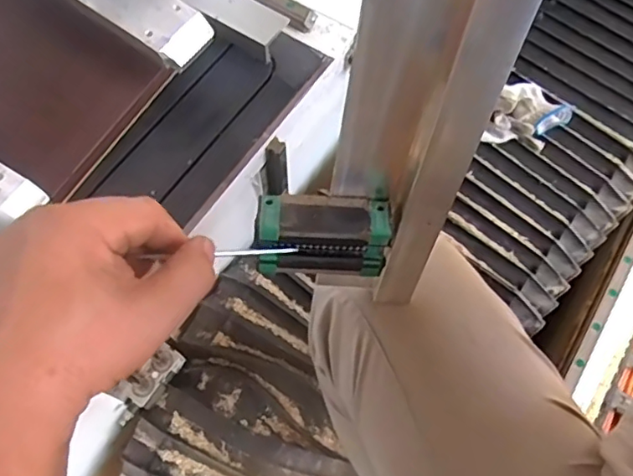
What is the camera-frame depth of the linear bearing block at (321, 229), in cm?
32.3
